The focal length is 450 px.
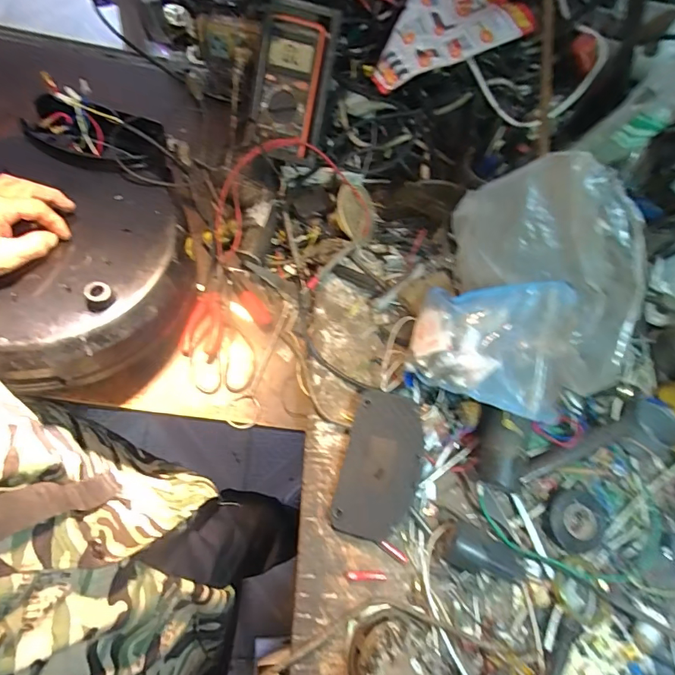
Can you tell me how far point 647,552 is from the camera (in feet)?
1.85

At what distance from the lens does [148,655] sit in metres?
0.49

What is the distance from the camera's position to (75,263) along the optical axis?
51.7cm

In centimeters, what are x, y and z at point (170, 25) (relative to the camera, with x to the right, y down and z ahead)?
(-53.6, -99.7, 142.7)

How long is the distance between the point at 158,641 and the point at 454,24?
86.2 cm

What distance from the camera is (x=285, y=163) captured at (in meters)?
0.68

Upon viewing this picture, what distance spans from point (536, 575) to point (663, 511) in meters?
0.19

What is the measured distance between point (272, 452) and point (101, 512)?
852 mm

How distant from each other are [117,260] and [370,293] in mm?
330

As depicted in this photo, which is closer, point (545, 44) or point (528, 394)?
point (528, 394)

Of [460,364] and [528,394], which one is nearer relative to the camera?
[528,394]

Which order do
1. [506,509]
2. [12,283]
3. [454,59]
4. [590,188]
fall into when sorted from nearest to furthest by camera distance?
[590,188] < [12,283] < [506,509] < [454,59]

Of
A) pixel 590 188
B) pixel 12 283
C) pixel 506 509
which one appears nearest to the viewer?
pixel 590 188

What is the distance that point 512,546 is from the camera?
20.98 inches

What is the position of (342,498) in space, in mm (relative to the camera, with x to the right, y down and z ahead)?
(5, 191, 542)

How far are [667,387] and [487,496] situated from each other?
0.30 m

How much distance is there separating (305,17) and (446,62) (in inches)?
7.88

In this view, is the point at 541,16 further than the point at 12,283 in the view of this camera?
Yes

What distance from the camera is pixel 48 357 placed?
1.549ft

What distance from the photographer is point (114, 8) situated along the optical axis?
149.8cm

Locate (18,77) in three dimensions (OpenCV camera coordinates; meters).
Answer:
(-0.538, -0.438, 0.749)

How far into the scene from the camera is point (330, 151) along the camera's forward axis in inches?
27.20

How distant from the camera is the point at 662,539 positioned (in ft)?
1.86
